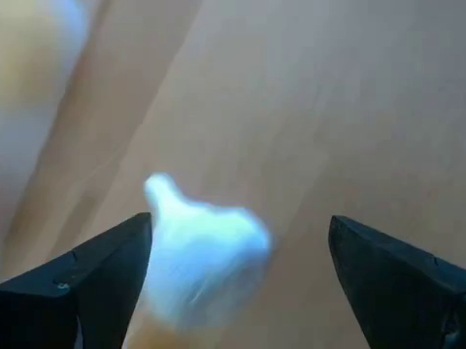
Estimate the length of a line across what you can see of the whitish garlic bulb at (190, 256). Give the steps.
Physical size ≈ 7.2 cm
Opposite edges: (163, 321), (213, 205)
Size in the image = √((213 - 163)² + (321 - 205)²) = 126 px
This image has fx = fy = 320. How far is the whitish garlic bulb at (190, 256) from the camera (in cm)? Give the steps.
Depth = focal length × physical size / size in the image = 320 × 7.2 / 126 = 18.3 cm
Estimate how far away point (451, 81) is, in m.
0.143
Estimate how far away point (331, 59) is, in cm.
15.2
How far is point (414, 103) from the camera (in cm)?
14.6
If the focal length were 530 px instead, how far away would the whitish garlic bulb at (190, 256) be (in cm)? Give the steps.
Depth = focal length × physical size / size in the image = 530 × 7.2 / 126 = 30.3 cm
